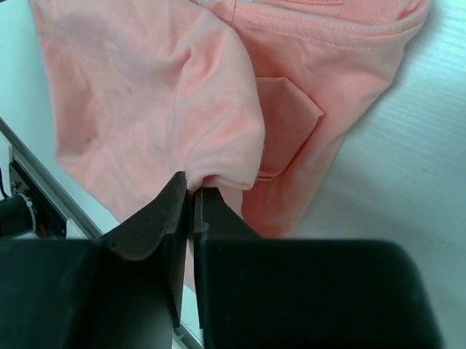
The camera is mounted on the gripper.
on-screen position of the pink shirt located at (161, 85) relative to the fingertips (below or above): Above.
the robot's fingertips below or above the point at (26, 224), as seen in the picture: Above.
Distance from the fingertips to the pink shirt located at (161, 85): 85 mm.
